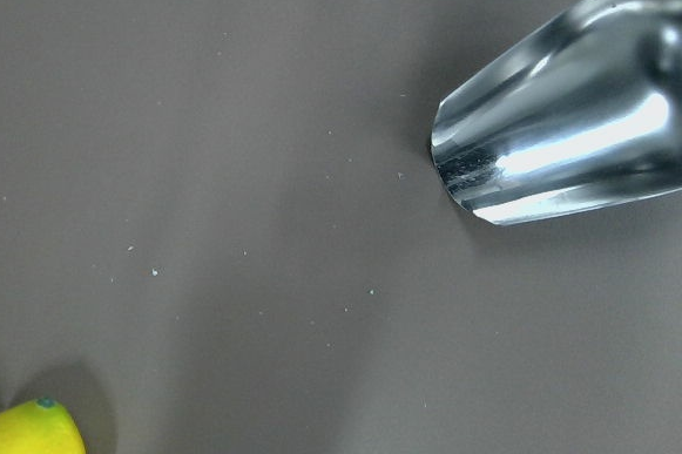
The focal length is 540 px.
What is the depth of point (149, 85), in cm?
31.2
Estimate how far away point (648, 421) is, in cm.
26.2
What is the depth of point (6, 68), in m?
0.324
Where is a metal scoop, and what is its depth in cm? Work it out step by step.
Pixel: (566, 126)
Edges: (548, 23), (585, 209)
Span in the image = sqrt((585 - 548)^2 + (209 - 23)^2) = 190 px
Actual span ≈ 9.3 cm
Distance = focal length * actual span / span in the image = 540 * 9.3 / 190 = 26.4 cm
